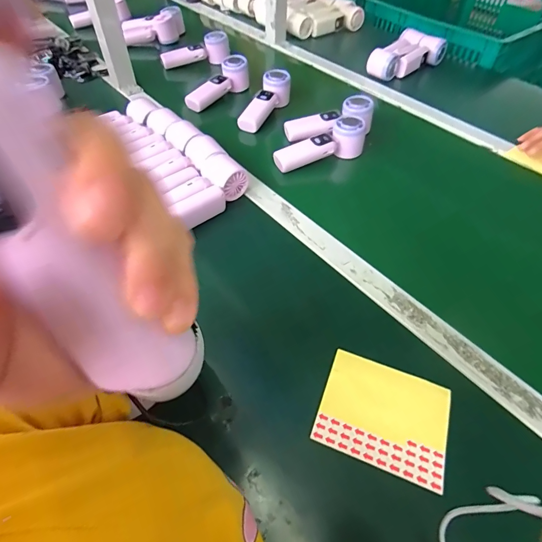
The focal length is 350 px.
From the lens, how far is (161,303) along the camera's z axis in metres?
0.106

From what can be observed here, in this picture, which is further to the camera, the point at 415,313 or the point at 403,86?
the point at 403,86

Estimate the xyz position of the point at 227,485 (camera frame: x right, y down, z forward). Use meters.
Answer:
(-0.031, 0.155, 0.252)

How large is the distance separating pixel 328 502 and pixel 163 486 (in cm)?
40.0

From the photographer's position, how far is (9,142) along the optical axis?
0.082 meters

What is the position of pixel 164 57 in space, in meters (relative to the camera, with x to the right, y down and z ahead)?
(-0.255, -0.510, 0.832)

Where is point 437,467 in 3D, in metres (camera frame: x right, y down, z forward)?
(0.152, 0.179, 0.318)

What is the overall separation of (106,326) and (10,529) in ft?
0.414

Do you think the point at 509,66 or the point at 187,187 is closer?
the point at 187,187

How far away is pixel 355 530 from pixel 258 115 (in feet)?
2.318

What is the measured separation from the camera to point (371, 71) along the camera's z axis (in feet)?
2.694

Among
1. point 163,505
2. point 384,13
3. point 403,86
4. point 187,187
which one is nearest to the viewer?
point 163,505

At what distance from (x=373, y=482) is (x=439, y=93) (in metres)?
0.916

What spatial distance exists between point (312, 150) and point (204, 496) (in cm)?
52.4

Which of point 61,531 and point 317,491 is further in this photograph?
point 317,491

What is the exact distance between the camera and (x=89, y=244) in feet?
0.285

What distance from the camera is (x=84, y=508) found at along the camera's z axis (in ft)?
0.584

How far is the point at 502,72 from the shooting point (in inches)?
38.09

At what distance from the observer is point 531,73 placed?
3.651 ft

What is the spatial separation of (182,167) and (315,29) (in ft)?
2.386

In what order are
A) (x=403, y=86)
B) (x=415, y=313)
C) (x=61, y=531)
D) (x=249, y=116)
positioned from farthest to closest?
(x=403, y=86)
(x=249, y=116)
(x=415, y=313)
(x=61, y=531)

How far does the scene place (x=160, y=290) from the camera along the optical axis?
4.05 inches

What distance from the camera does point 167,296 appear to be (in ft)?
0.348
